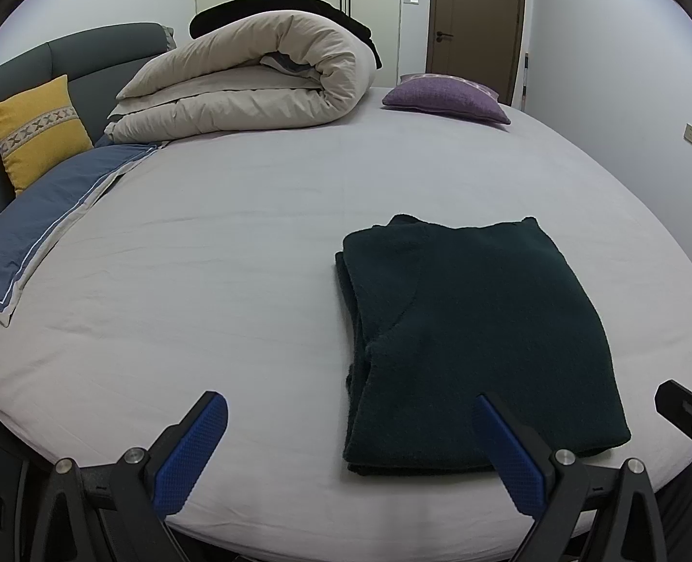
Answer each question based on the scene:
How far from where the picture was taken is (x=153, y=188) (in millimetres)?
502

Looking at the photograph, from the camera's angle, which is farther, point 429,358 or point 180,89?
point 180,89

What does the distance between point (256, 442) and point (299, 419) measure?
3.6cm

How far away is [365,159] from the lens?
52.2 centimetres

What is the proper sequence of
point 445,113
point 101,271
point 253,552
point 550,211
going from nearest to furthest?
1. point 253,552
2. point 101,271
3. point 550,211
4. point 445,113

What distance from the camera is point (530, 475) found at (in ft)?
0.189

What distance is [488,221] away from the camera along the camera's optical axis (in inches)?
14.71

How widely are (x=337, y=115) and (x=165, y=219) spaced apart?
0.492 meters

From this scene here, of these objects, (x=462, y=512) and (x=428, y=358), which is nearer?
(x=462, y=512)

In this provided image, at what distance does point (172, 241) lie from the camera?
35.4 cm

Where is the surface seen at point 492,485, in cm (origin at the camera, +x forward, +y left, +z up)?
(15.0, -10.1, -13.7)

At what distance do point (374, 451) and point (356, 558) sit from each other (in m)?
0.076

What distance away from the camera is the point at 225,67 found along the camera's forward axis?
0.649m

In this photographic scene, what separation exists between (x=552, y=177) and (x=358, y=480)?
682mm

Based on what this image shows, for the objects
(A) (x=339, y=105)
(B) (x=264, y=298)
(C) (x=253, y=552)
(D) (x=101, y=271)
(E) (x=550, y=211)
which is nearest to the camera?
(C) (x=253, y=552)

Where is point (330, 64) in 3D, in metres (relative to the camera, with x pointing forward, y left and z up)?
(0.582, 0.038, 0.527)

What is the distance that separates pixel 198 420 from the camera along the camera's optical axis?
0.084 meters

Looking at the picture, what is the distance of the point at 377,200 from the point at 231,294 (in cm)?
23.8

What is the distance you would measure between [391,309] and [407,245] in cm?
8.2

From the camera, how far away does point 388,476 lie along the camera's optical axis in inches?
6.40

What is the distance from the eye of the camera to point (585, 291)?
273 mm

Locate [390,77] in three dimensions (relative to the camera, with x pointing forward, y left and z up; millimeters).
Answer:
(1896, -334, 1588)
